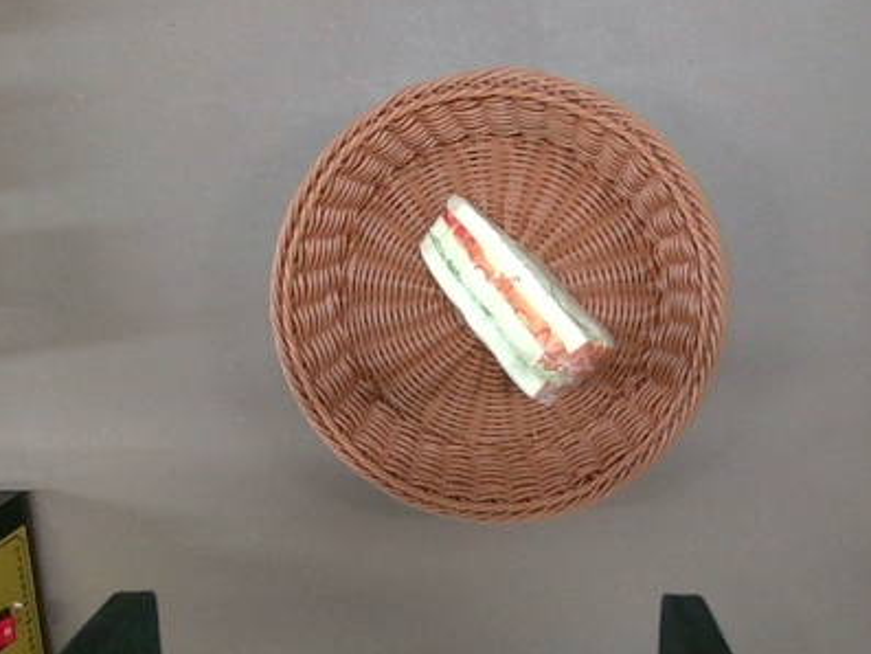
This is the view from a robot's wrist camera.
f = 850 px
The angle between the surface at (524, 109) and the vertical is 28°.
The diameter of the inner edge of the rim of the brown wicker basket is 275mm.
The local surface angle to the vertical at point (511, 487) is 36°.
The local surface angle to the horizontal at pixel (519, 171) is 1°.
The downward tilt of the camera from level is 79°.
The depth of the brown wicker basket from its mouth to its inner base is 49mm.
